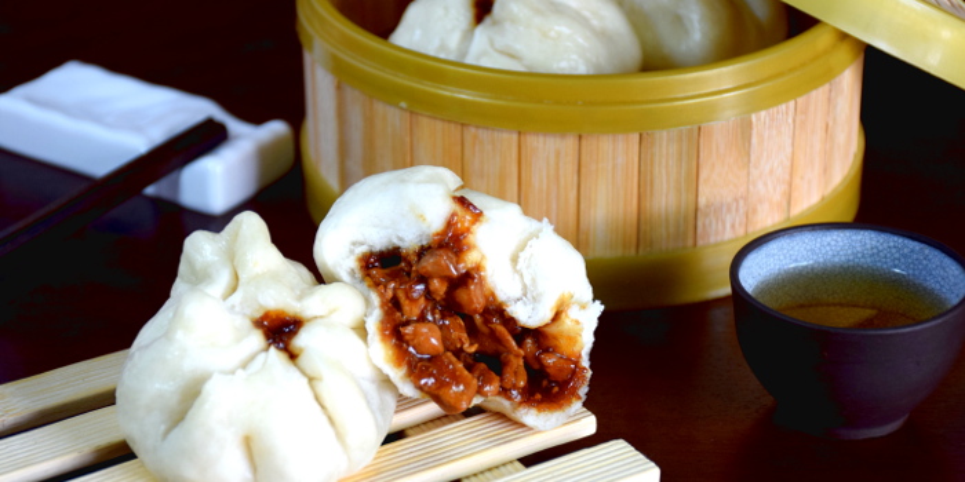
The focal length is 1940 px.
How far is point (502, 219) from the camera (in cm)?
49.2
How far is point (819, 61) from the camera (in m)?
0.555
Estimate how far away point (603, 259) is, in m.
0.558
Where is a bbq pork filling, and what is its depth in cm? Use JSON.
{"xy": [465, 325], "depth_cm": 49.2}
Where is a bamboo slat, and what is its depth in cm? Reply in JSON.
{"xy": [842, 124], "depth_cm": 58.5}
